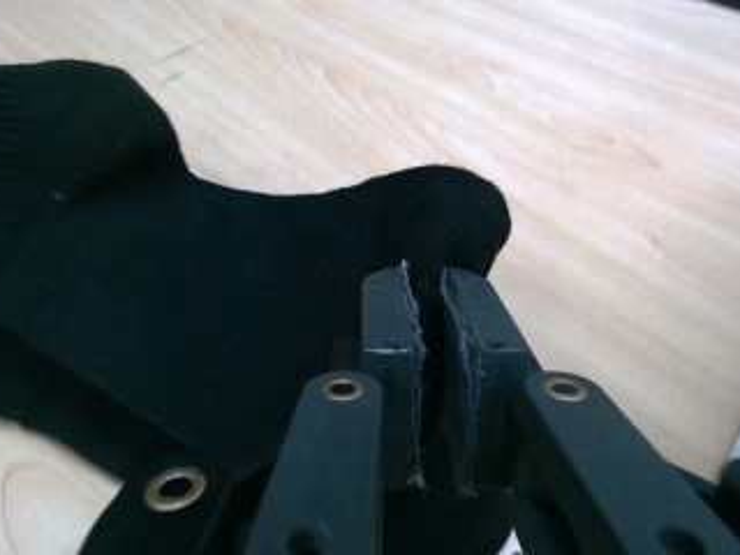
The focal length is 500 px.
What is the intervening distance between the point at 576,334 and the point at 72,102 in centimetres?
19.5

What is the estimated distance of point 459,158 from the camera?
0.254 meters

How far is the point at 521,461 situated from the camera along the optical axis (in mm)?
70

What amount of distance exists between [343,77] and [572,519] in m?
0.283

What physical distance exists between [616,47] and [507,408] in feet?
1.055

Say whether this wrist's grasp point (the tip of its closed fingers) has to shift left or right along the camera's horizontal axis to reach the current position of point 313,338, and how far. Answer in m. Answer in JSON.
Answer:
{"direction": "left", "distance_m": 0.029}

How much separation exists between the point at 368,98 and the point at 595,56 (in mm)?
147

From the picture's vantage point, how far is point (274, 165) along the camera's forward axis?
0.825ft

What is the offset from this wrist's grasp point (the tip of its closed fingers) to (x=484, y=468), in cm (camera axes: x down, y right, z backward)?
(2.3, 0.7, 3.6)

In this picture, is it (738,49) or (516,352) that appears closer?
(516,352)

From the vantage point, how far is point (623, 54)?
12.17 inches

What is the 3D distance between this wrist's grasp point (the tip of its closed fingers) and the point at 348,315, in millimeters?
50

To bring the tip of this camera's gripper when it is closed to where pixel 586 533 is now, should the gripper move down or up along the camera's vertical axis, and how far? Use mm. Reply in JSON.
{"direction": "down", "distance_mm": 19}

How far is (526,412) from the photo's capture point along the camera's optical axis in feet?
0.215

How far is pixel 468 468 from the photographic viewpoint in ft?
0.250

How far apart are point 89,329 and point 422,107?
0.200 metres

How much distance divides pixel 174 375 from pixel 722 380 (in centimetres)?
19.3

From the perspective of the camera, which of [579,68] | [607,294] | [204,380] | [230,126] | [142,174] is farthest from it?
[579,68]

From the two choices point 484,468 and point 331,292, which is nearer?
point 484,468

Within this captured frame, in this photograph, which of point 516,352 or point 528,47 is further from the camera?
point 528,47

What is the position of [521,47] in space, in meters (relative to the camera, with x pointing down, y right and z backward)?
(-0.145, 0.096, -0.314)

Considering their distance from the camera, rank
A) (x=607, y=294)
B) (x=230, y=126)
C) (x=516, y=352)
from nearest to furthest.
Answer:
(x=516, y=352) → (x=607, y=294) → (x=230, y=126)

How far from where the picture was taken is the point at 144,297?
0.170 m

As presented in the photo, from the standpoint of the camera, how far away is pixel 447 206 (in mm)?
115

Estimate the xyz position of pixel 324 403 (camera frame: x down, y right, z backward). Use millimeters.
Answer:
(17, -6, -66)

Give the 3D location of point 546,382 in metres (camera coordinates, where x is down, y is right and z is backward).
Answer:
(0.014, 0.024, -0.068)

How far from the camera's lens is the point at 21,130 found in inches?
6.08
